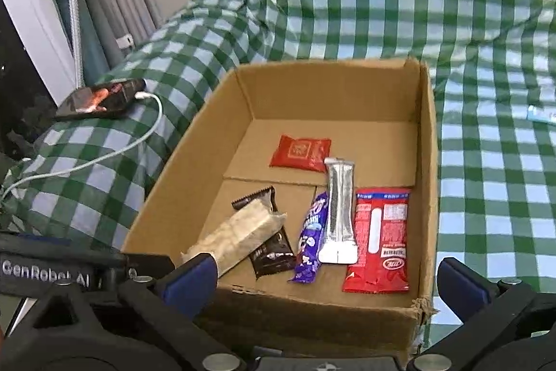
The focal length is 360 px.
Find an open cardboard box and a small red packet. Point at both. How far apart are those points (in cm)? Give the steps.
Open cardboard box: pixel (428, 161), depth ≈ 33.2 cm
Small red packet: pixel (300, 152), depth ≈ 48.3 cm
Difference across the image ≈ 13.3 cm
Depth difference = 48.3 - 33.2 = 15.1 cm
Straight-line distance = √(difference across the image² + depth difference²) = √(13.3² + 15.1²) = 20.1 cm
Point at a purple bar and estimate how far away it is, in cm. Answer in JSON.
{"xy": [312, 237], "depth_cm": 37.0}
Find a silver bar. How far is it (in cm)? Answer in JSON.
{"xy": [341, 211], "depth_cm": 40.0}
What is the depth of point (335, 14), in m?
0.70
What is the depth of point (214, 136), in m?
0.46
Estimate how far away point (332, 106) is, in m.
0.52
